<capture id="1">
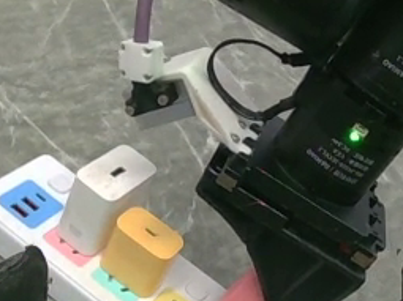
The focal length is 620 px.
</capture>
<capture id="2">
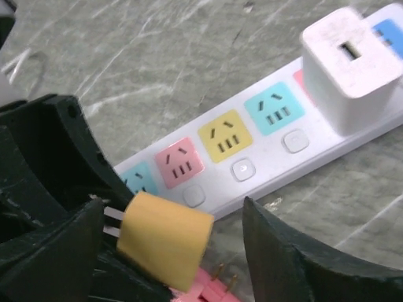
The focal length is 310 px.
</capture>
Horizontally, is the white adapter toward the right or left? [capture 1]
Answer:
Left
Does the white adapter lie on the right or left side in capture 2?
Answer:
Right
